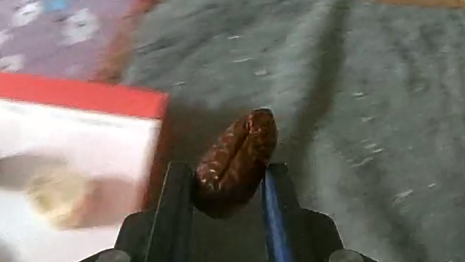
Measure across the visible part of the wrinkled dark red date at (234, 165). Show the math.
Actual size ≈ 3.4 cm
Edge pixels: (201, 212), (273, 114)
Size in the image = √((273 - 201)² + (212 - 114)²) = 122 px
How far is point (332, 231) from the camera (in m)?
0.090
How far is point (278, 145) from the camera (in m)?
0.203
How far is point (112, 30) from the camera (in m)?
0.259
